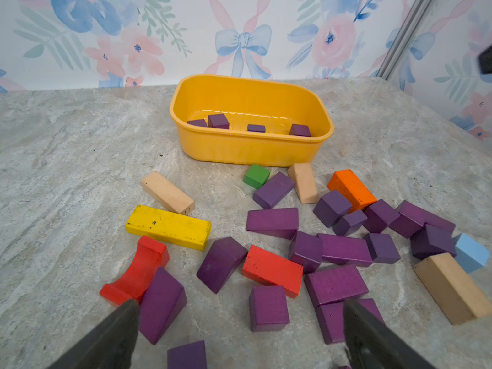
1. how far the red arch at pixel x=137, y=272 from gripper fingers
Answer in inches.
6.0 inches
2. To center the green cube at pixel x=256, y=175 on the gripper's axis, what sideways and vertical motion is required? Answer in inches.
0.8 inches to the right and 1.4 inches down
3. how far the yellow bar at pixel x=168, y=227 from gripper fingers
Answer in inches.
6.4 inches
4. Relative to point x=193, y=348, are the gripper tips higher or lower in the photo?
higher
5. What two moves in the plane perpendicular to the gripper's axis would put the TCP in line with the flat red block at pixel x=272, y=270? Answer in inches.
1.2 inches to the right and 3.3 inches down
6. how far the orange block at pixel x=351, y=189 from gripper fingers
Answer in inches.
9.8 inches
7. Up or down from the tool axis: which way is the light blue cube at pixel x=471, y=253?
down
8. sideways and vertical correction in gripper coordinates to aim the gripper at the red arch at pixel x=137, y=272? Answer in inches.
4.0 inches to the left and 2.9 inches down
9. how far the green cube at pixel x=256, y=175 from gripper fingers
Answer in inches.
8.7 inches
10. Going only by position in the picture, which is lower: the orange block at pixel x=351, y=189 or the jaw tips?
the jaw tips
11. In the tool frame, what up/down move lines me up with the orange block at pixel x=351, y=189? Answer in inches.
1.8 inches down
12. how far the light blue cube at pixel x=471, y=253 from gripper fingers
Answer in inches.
12.0 inches
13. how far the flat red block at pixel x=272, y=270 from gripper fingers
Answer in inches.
5.1 inches
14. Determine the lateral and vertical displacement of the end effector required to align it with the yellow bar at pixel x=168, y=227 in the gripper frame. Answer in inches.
3.2 inches to the left and 2.2 inches down
